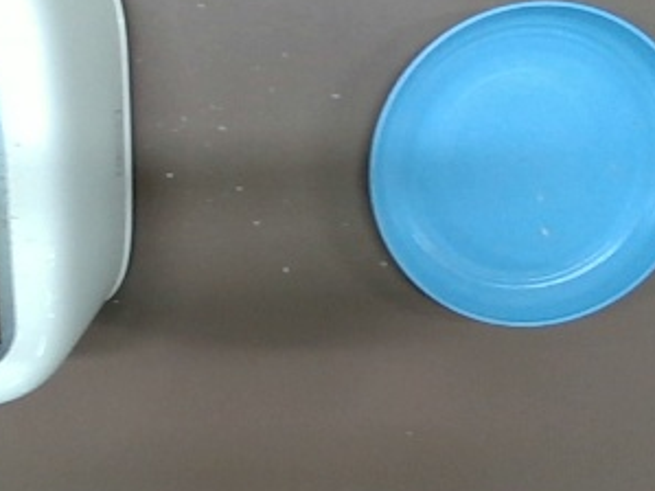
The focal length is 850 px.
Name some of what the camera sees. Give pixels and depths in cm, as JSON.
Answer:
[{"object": "white toaster", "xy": [64, 156], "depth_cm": 37.3}, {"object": "blue plate", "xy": [537, 161], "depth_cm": 53.1}]

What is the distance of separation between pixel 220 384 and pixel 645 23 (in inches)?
13.87

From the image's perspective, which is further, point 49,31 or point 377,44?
point 377,44

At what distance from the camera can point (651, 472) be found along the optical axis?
602mm

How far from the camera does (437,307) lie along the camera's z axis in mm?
560

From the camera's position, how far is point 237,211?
0.537 metres

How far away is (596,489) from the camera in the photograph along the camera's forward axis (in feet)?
1.982

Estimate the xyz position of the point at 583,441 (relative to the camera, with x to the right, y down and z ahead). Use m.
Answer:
(0.174, 0.133, 0.593)

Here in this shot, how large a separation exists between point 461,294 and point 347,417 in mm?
117

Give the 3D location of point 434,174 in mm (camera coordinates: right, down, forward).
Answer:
(66, -45, 529)

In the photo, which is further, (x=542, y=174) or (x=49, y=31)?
(x=542, y=174)

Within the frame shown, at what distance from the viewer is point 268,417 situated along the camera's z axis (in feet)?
1.899

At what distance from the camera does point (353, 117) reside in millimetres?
523

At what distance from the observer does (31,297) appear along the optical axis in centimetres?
37.9

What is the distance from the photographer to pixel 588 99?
520 mm

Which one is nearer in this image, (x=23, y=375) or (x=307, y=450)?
(x=23, y=375)

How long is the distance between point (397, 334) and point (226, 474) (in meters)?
0.155

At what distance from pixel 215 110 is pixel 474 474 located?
305 millimetres
